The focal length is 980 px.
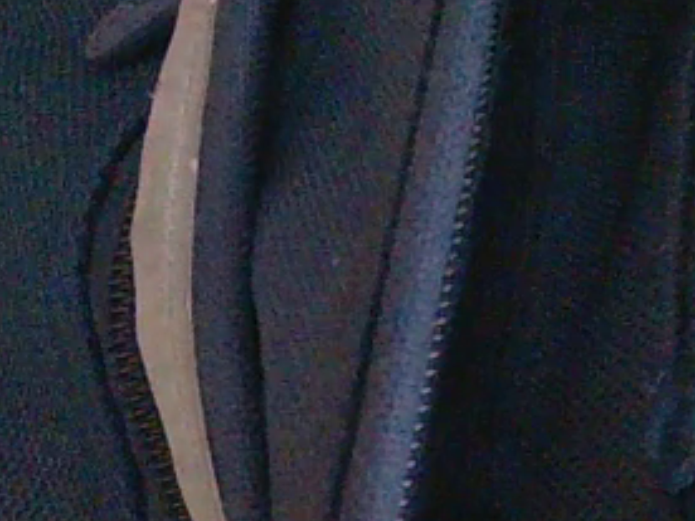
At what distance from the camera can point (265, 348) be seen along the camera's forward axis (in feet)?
0.31

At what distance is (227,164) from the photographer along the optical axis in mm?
105

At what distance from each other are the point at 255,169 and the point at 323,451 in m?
0.04

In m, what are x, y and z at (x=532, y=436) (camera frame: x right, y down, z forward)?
(0.018, 0.018, 0.096)

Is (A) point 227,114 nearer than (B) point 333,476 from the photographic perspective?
No

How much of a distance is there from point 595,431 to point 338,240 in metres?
0.03

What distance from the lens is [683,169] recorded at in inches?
3.74

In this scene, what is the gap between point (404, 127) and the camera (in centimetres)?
8.7

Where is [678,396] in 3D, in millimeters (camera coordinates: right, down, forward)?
(29, 12, 86)

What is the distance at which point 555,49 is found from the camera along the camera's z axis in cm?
11.1

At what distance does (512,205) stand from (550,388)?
2.1 cm

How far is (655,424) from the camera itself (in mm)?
87

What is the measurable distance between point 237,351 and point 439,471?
24mm

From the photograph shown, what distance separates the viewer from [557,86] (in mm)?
110

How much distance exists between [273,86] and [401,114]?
0.087 feet

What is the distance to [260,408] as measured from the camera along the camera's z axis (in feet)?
0.32

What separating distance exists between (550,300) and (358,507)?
0.04m

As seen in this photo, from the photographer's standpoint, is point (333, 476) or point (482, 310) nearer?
point (333, 476)

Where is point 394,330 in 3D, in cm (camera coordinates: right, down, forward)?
(0.4, 0.6, 7.6)

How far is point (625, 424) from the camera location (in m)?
0.09
